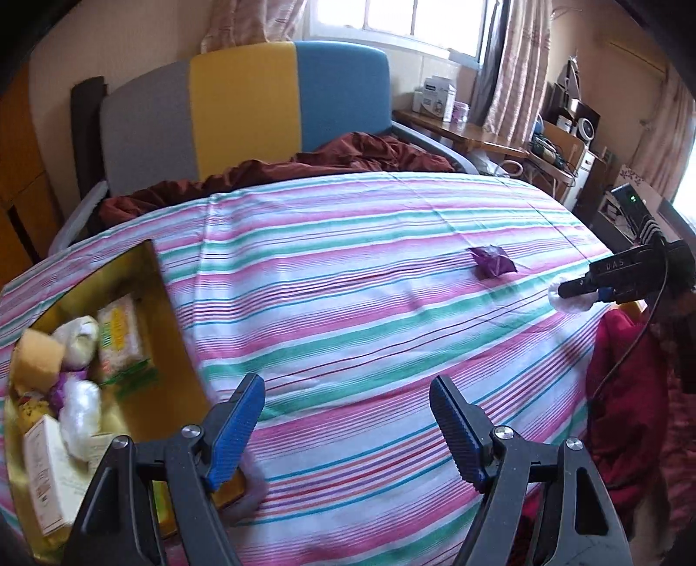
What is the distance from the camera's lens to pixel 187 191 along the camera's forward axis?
1.434 feet

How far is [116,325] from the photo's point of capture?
0.199 meters

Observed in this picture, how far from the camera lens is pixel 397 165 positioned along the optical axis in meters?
0.679

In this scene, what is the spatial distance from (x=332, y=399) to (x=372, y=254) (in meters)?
0.187

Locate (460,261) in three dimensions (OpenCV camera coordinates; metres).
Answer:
(0.152, -0.055, 0.329)

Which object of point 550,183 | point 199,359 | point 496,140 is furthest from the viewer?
point 550,183

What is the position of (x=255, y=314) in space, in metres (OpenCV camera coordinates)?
(-0.086, 0.011, 0.249)

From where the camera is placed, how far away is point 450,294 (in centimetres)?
28.5

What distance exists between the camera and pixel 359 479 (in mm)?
158

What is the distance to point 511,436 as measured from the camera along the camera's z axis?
0.065 meters

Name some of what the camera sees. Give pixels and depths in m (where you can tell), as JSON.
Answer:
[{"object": "gold-lined box", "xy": [174, 322]}, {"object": "brown blanket", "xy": [279, 170], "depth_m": 0.448}, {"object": "grey-yellow-blue headboard", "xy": [244, 105], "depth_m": 0.677}, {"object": "cluttered desk", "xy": [479, 131]}]

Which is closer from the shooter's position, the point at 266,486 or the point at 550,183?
the point at 266,486

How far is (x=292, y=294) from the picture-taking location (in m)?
0.266

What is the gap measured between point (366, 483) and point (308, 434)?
56 millimetres

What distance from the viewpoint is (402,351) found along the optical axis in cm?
23.2

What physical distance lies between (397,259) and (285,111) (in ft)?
2.630

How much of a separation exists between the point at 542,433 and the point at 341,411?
189 mm

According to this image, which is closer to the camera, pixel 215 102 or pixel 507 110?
pixel 215 102
